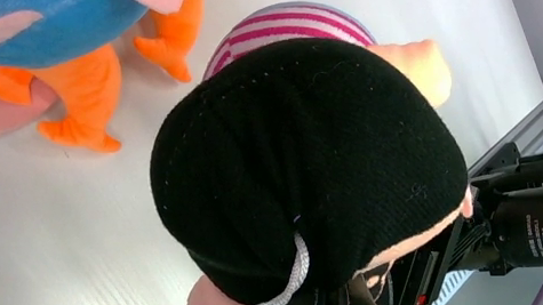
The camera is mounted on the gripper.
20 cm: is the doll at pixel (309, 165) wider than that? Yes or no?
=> no
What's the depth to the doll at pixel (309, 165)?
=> around 121 mm
